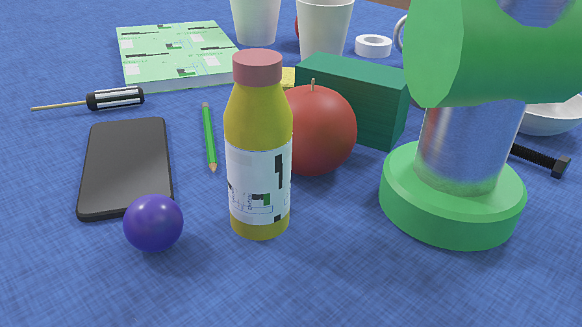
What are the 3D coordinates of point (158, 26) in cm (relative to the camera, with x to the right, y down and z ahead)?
(-21.2, -21.8, 66.7)

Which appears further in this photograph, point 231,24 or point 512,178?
point 231,24

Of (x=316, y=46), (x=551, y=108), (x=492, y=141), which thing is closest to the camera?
(x=492, y=141)

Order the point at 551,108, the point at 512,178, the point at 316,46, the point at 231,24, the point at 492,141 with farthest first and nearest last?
the point at 231,24 → the point at 316,46 → the point at 551,108 → the point at 512,178 → the point at 492,141

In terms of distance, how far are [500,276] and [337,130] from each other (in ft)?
0.504

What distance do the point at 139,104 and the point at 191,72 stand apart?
82 mm

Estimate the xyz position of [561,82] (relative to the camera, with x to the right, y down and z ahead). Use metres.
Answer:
(0.158, -0.047, 0.243)

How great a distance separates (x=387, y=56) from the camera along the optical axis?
24.83 inches

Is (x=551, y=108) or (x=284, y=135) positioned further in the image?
(x=551, y=108)

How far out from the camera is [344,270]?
282 mm

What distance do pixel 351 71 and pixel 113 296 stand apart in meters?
0.279

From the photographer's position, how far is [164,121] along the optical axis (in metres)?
0.432

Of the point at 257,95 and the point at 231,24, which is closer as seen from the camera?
the point at 257,95

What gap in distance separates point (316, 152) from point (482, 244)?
137mm

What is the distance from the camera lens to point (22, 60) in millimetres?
577

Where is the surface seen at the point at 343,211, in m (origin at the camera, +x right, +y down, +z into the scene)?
(0.042, 0.038, 0.333)

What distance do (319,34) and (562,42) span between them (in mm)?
340

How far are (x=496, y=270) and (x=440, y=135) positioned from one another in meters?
0.101

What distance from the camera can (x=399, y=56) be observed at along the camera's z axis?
63.2 cm

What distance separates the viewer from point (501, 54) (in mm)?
226

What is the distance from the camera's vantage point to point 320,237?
0.307 m

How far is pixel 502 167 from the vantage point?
29.5 centimetres

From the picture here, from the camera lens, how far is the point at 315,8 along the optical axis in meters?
0.515
